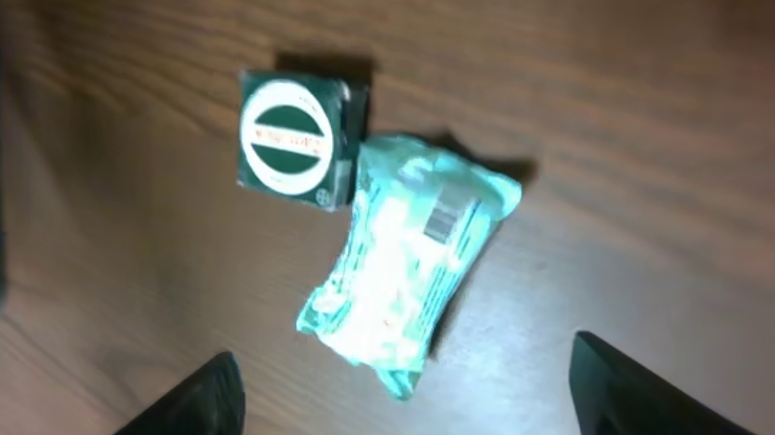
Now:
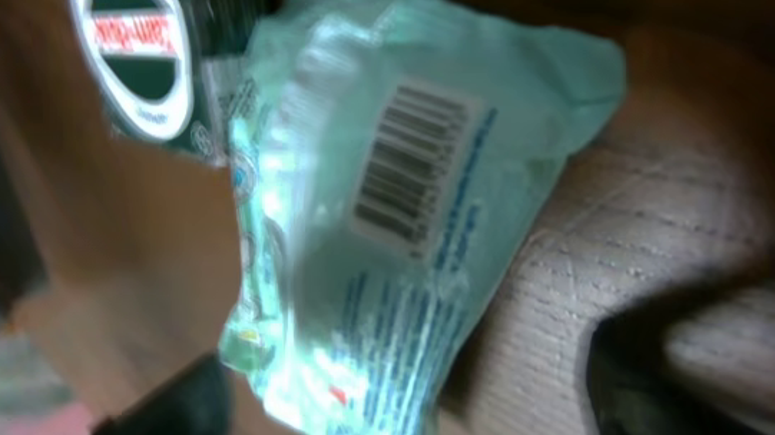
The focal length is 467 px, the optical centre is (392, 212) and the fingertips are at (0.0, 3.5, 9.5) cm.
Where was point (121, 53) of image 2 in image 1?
[269, 146]
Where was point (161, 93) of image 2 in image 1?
[295, 171]
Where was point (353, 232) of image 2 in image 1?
[419, 240]
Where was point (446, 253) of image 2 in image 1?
[457, 251]
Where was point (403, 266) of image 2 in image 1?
[438, 256]
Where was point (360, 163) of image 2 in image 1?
[426, 214]
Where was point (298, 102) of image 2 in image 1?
[401, 188]
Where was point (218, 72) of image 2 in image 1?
[342, 166]
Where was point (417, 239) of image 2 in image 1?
[447, 244]
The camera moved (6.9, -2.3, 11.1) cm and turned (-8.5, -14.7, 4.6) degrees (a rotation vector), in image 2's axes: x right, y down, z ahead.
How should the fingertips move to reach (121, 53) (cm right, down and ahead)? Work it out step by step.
Match in image 1: (269, 146)
Lens distortion: small
Without the rotation = (269, 146) rotated by (8.5, 14.7, -4.6) degrees = (382, 82)
Shift in x = 382 - 121 = 261 px
Pixels from centre = 382 - 392 = -10 px
Depth = (focal length × move right - pixels from centre × move ahead) / shift = (467 × 6.9 - (-10) × 11.1) / 261 = (3222.3 - (-111)) / 261 = 3333.3 / 261 = 12.8 cm
Right of the camera = (x - centre x) × depth / focal length = (121 - 392) × 12.8 / 467 = -7.4 cm
Down from the camera = (y - centre y) × depth / focal length = (53 - 212) × 12.8 / 467 = -4.4 cm
From the fingertips = (right, down, depth) - fingertips = (-7.4, -4.4, 12.8) - (0.0, 3.5, 9.5) = (-7.4, -7.9, 3.3) cm
Between the fingers? no
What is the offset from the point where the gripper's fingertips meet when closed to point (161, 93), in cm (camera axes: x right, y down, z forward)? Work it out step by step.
Match in image 1: (295, 171)
Lens distortion: small
Without the rotation = (295, 171) rotated by (8.5, 14.7, -4.6) degrees = (410, 104)
Shift in x = 410 - 161 = 249 px
Pixels from centre = 410 - 392 = 18 px
Depth = (focal length × move right - pixels from centre × move ahead) / shift = (467 × 6.9 - 18 × 11.1) / 249 = (3222.3 - 199.8) / 249 = 3022.5 / 249 = 12.1 cm
Right of the camera = (x - centre x) × depth / focal length = (161 - 392) × 12.1 / 467 = -6.0 cm
Down from the camera = (y - centre y) × depth / focal length = (93 - 212) × 12.1 / 467 = -3.1 cm
From the fingertips = (right, down, depth) - fingertips = (-6.0, -3.1, 12.1) - (0.0, 3.5, 9.5) = (-6.0, -6.6, 2.6) cm
Between the fingers? no
